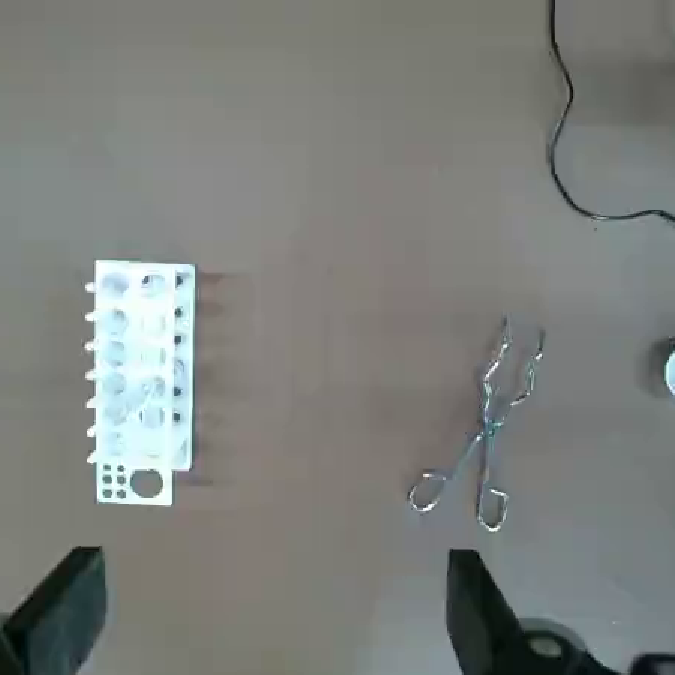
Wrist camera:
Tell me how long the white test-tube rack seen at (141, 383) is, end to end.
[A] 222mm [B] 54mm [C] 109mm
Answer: [A] 222mm
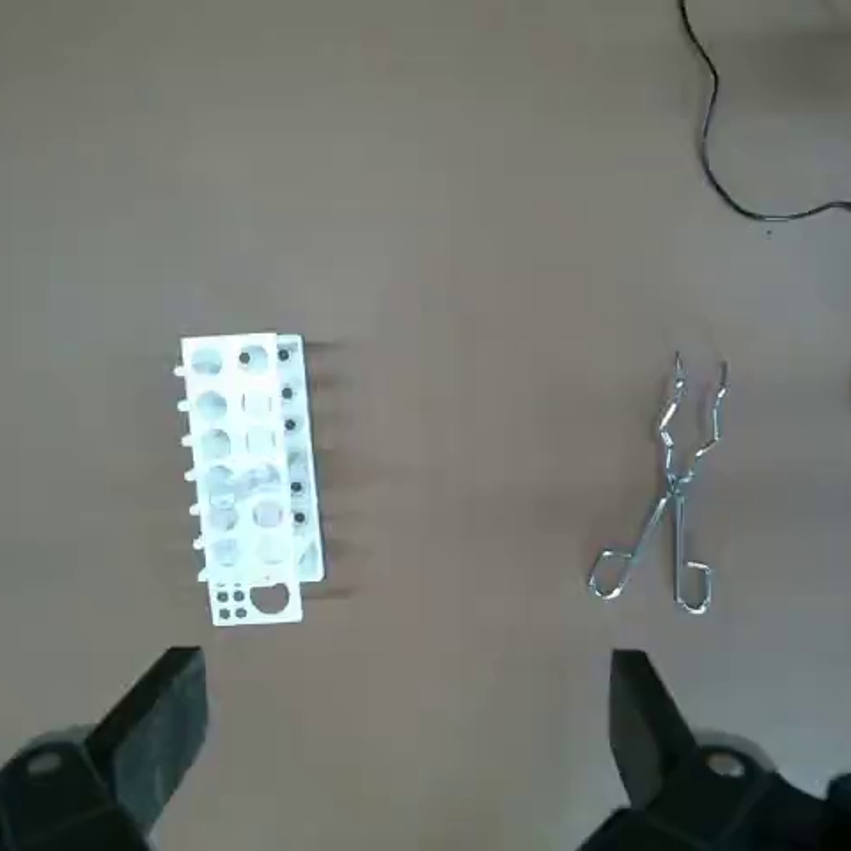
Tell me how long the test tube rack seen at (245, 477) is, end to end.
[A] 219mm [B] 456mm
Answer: [A] 219mm
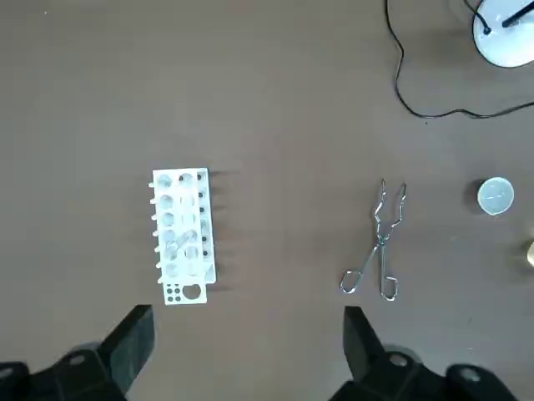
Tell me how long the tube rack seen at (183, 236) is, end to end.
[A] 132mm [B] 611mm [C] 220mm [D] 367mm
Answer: [C] 220mm
